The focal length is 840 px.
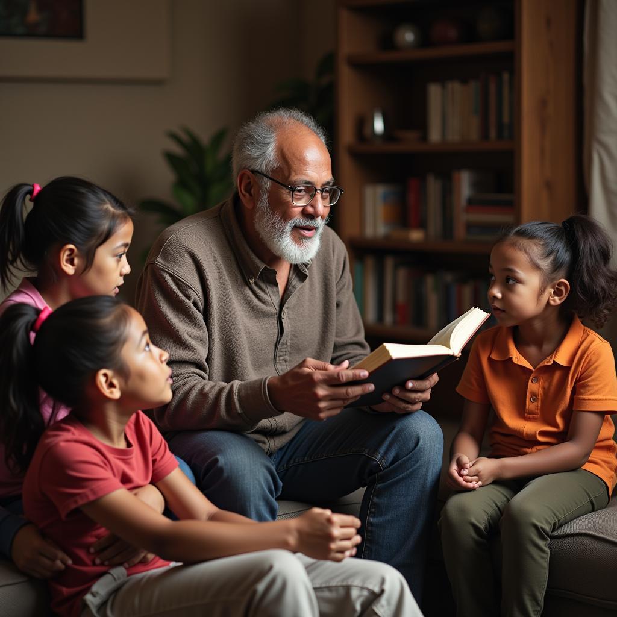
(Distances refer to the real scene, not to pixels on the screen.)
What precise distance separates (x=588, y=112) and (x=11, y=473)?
85.3 inches

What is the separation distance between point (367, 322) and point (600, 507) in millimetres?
1753

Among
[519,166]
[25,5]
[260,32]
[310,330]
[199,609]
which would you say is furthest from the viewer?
[260,32]

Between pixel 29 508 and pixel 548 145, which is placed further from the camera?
pixel 548 145

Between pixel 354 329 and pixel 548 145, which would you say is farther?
pixel 548 145

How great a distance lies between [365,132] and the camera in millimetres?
3383

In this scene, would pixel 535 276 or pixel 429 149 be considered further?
pixel 429 149

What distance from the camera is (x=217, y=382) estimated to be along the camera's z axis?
190 cm

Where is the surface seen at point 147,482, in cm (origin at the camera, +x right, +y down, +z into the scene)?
(-29, 32, 152)

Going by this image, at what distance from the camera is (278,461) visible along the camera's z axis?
6.69ft

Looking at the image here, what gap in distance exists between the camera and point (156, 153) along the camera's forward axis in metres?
3.79

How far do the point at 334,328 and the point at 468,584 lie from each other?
0.75 meters

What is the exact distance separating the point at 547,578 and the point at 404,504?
0.34m

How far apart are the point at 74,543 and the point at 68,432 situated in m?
0.20

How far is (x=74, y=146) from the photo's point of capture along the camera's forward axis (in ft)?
11.8

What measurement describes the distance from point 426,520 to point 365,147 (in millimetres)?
1805

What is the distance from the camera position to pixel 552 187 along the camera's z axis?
9.48ft

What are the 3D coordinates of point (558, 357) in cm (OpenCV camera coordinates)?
(58, 11, 193)

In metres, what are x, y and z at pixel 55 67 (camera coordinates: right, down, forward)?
(-1.04, -0.99, 3.42)

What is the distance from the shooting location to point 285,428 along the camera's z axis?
2.04 meters

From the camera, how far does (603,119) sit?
8.98 feet

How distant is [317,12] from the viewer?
4031 millimetres

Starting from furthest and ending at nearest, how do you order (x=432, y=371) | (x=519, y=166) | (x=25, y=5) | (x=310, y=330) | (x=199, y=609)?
(x=25, y=5)
(x=519, y=166)
(x=310, y=330)
(x=432, y=371)
(x=199, y=609)
